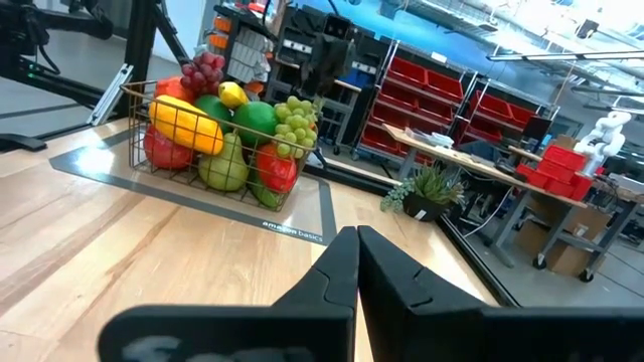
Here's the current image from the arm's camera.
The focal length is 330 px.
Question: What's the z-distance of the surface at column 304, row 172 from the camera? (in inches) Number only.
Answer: 29.8

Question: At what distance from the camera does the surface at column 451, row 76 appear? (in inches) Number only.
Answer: 176.2

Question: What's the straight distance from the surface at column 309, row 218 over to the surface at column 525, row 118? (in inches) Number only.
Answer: 197.9

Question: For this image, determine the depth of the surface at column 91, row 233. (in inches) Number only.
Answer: 13.2

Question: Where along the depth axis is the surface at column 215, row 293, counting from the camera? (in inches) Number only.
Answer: 12.6

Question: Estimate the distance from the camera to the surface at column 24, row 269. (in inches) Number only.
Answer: 10.7

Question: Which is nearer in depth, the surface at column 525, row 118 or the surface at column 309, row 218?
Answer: surface at column 309, row 218

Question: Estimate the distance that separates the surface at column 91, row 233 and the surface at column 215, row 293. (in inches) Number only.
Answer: 5.8

